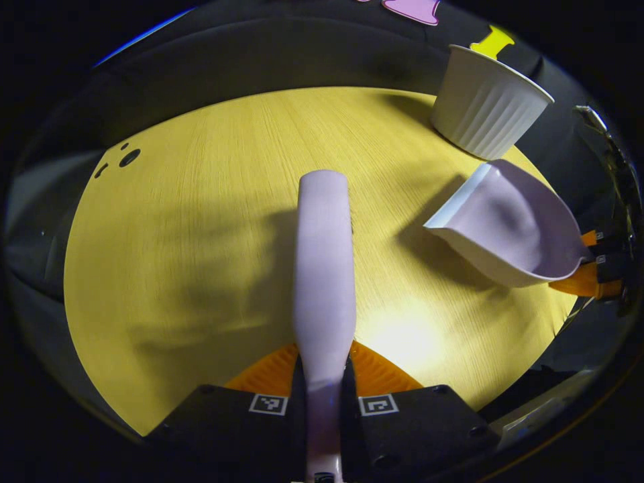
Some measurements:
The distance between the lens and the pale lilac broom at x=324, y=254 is 109 mm.
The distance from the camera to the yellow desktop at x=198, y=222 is 216 mm.
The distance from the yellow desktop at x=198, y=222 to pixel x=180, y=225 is 25 mm.
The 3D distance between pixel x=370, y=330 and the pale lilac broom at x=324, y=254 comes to 115 mm.
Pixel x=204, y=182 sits 239 mm from the camera.
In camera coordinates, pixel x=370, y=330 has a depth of 175 mm.
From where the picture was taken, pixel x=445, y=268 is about 201 mm away.
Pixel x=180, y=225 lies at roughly 214 mm from the camera.
